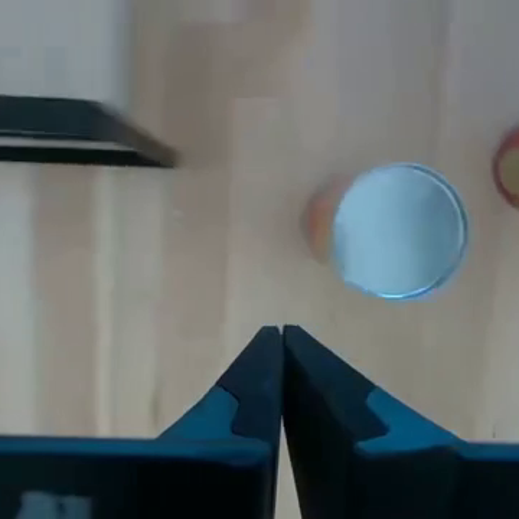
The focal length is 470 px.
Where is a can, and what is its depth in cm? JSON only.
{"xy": [384, 215], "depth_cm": 22.2}
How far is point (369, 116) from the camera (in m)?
0.32
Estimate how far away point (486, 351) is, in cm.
33.4
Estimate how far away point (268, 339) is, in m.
0.10
